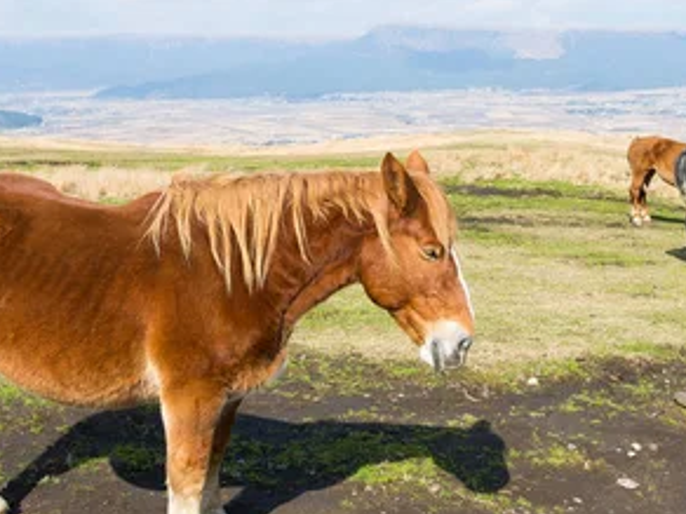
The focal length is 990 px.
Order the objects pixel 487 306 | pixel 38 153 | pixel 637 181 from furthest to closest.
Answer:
1. pixel 38 153
2. pixel 637 181
3. pixel 487 306

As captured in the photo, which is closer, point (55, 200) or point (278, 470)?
point (55, 200)

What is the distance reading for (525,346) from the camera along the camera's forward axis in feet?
41.0

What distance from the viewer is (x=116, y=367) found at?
655 cm

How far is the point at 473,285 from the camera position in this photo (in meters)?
16.5

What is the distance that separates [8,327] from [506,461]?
14.6ft

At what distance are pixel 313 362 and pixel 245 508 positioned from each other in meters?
4.14

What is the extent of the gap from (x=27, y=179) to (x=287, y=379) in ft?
14.9

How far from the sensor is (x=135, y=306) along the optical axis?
6487 mm

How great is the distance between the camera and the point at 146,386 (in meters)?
6.60

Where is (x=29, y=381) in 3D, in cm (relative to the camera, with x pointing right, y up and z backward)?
(-197, -78, -672)

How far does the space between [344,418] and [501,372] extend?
7.75 ft

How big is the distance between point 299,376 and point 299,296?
196 inches

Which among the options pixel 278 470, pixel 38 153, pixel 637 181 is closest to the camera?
pixel 278 470

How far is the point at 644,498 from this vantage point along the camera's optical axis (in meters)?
8.31

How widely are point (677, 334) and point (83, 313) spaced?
9.31 meters

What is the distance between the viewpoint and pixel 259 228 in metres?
6.42

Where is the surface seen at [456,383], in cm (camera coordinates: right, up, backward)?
(128, -142, -1112)

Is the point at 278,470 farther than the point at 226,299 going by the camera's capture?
Yes

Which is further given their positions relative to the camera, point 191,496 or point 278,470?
point 278,470

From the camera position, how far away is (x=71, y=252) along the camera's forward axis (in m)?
6.63

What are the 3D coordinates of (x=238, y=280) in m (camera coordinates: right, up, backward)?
(-0.64, -0.14, -6.41)

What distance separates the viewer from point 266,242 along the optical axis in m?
6.44
